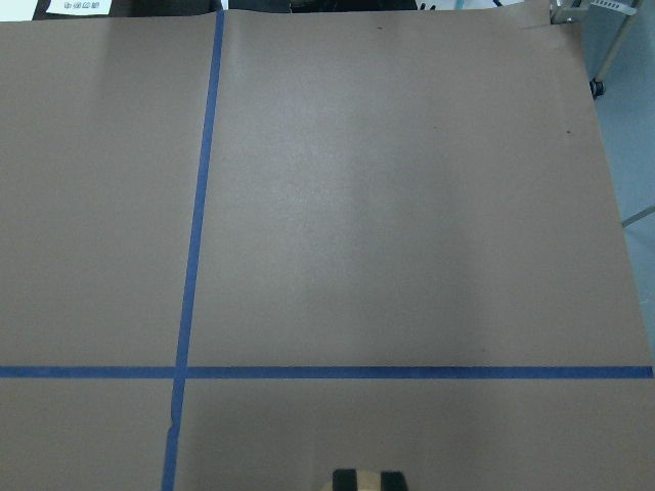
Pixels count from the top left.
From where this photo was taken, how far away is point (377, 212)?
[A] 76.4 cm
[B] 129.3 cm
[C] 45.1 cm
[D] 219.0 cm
[C] 45.1 cm
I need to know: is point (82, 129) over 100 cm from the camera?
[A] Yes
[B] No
[B] No
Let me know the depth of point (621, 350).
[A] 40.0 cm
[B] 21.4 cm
[A] 40.0 cm
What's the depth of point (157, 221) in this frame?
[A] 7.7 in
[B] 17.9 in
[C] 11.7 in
[B] 17.9 in
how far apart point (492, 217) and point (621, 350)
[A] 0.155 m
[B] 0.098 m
[A] 0.155 m
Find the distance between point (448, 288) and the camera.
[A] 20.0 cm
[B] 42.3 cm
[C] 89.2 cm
[B] 42.3 cm
